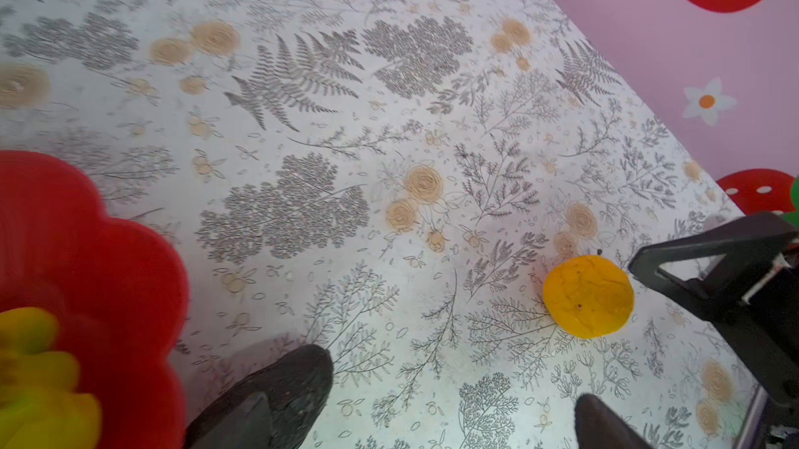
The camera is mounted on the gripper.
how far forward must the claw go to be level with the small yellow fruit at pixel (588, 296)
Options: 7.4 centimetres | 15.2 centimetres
15.2 centimetres
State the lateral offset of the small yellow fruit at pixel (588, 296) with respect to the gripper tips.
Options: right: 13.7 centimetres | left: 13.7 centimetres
right: 13.7 centimetres
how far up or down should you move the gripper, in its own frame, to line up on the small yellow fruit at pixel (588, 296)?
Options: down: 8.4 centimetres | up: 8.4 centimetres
down: 8.4 centimetres
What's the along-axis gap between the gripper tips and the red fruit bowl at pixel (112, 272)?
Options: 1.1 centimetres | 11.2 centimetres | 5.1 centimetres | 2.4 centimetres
11.2 centimetres
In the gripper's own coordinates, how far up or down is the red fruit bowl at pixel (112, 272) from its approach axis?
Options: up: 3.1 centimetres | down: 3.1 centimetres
down: 3.1 centimetres
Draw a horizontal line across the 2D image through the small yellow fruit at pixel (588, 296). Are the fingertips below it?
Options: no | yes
yes
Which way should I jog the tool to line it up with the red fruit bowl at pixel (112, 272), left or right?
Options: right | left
left
